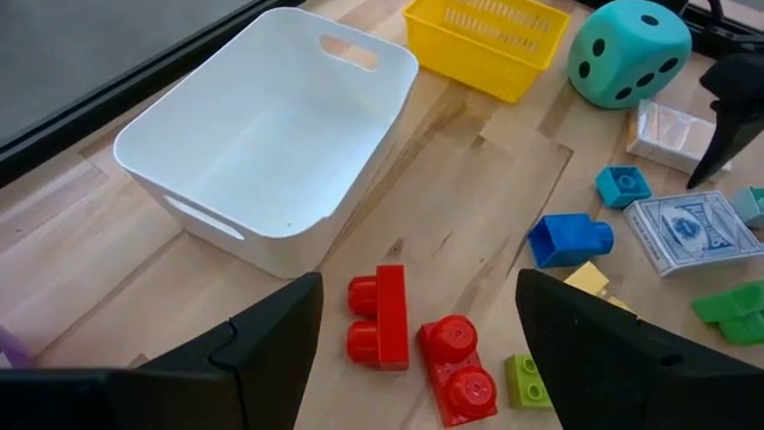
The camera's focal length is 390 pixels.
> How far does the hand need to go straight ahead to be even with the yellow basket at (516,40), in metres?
Approximately 0.397 metres.
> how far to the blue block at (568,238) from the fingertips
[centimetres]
Approximately 22.1 centimetres.
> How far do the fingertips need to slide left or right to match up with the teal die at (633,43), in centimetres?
22.3 centimetres right.
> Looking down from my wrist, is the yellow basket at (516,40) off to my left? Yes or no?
No.
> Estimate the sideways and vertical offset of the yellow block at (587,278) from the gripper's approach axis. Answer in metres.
0.134 metres right and 0.078 metres down.
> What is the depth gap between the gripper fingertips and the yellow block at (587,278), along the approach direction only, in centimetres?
Approximately 14.7 centimetres.
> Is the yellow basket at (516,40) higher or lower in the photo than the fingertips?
Higher.
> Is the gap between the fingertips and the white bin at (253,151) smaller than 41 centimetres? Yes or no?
Yes.
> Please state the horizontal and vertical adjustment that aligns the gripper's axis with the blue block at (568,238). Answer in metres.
0.127 metres right and 0.057 metres down.
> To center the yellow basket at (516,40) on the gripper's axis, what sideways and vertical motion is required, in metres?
0.141 metres right and 0.099 metres up.
